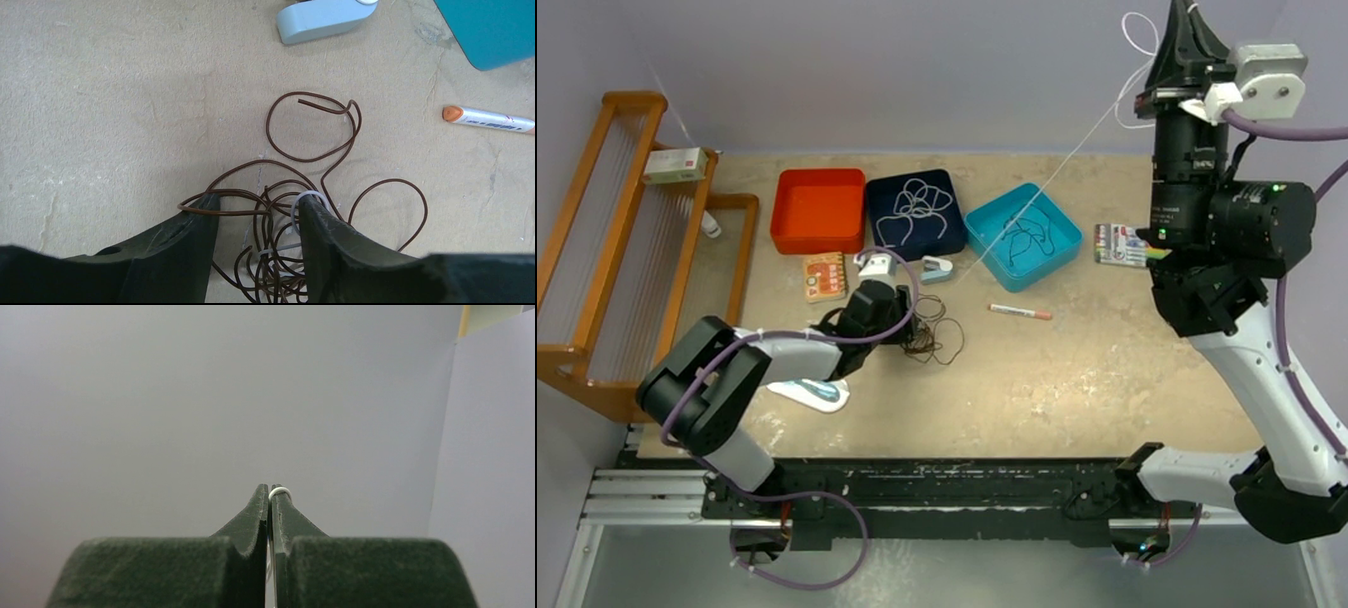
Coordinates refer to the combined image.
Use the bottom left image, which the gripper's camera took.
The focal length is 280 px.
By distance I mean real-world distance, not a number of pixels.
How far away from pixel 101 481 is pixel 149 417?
17.5cm

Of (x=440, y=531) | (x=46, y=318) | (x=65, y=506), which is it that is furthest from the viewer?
(x=440, y=531)

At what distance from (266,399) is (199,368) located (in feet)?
0.508

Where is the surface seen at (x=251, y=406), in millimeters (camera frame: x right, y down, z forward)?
(-47, -121, 605)

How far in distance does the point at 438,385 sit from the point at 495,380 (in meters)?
0.121

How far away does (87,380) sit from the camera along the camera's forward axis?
1.831 feet

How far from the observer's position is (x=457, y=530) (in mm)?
581

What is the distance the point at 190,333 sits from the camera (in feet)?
1.857

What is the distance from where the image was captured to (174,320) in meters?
0.559

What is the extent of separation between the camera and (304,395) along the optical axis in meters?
0.611

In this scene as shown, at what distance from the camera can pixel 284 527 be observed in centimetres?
8.7

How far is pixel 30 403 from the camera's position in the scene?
1.819 ft

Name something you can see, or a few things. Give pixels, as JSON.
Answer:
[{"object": "white cable", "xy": [276, 489]}]

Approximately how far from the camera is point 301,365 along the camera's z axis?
0.600 meters

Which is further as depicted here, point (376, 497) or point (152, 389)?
point (376, 497)

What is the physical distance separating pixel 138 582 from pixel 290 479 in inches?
23.92

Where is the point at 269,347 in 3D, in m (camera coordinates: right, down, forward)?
(-0.006, -0.244, 0.587)

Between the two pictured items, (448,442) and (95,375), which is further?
(448,442)
